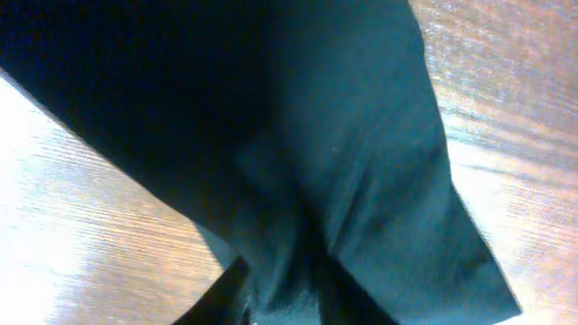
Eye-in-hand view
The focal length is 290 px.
Question: How far from the camera would you say the spot at (86, 125) is, in mm?
Answer: 109 mm

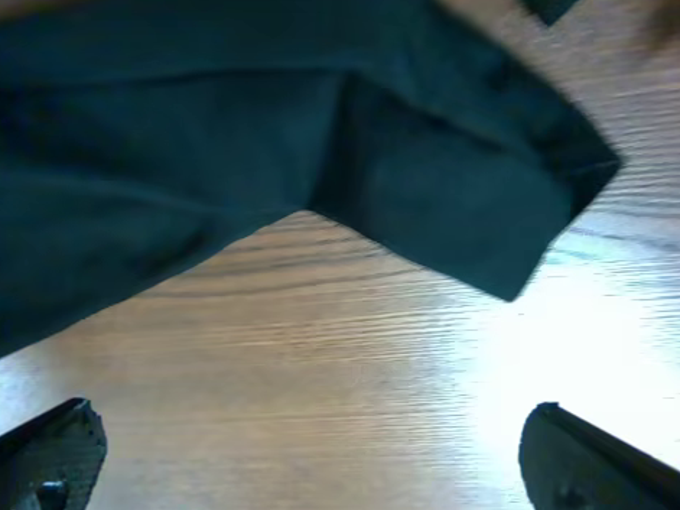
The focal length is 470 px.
Question: How far from the camera would you say the spot at (194, 198) is, in mm?
Answer: 190 mm

